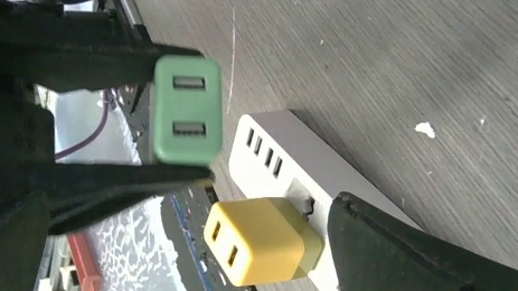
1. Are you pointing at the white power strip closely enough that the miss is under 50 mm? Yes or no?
No.
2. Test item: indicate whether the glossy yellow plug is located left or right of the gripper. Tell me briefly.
It's right for the glossy yellow plug.
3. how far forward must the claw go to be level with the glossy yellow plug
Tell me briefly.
28 mm in the pointing direction.
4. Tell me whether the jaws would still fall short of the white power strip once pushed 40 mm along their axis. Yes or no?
Yes.
